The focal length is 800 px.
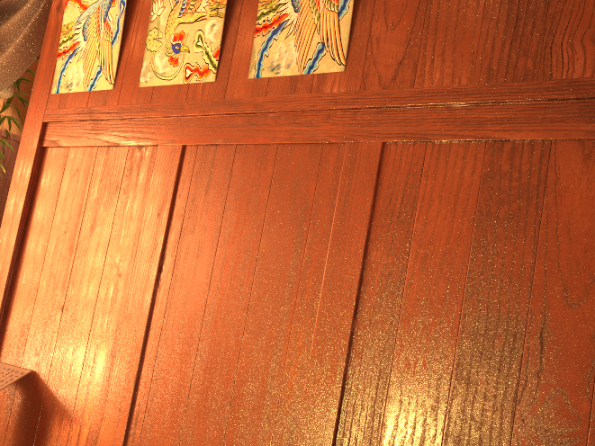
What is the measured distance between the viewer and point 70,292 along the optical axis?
2.94m

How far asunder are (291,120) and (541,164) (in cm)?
83

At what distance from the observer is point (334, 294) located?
2.20 metres

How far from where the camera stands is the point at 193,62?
2.75 meters

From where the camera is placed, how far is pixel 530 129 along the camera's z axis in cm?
194

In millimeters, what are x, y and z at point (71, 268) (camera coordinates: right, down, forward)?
(-819, 166, 2967)

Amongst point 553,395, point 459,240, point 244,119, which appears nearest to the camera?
point 553,395

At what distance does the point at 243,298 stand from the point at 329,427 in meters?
0.51

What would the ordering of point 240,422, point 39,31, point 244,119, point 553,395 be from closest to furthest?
point 553,395 < point 240,422 < point 244,119 < point 39,31

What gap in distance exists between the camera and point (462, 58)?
2.10m

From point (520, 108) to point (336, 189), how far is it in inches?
23.0

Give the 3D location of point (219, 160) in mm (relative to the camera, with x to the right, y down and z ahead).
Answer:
(-252, -203, 2617)

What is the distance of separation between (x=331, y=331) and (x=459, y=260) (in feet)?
1.38

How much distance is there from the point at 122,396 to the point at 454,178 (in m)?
1.32

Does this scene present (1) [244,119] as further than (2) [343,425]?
Yes

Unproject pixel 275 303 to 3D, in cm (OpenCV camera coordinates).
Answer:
(-6, 24, 234)

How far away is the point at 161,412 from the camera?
2.53 meters

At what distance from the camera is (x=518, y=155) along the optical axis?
6.44ft

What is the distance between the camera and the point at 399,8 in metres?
2.27

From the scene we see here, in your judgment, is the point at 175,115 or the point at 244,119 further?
the point at 175,115

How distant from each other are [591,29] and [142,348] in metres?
1.68

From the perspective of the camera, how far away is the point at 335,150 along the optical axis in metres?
2.33

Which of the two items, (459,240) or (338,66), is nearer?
(459,240)
